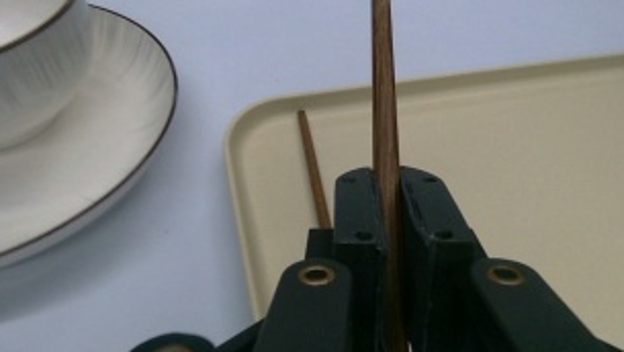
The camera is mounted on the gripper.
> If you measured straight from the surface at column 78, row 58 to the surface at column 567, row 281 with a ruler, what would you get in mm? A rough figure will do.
242 millimetres
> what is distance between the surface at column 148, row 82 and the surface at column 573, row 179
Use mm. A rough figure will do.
237 millimetres
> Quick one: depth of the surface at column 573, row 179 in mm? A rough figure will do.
232 millimetres
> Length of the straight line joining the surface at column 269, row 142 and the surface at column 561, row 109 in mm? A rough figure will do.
182 millimetres
